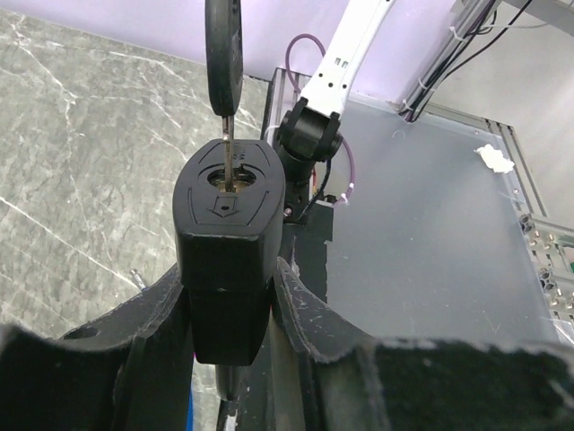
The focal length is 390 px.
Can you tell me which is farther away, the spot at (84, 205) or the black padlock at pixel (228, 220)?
The spot at (84, 205).
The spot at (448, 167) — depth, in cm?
80.4 cm.
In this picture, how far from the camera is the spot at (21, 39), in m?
0.653 m.
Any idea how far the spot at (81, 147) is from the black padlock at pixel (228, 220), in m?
0.568 m.
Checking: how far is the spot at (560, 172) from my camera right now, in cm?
120.7 cm.
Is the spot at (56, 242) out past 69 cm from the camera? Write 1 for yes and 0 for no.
0
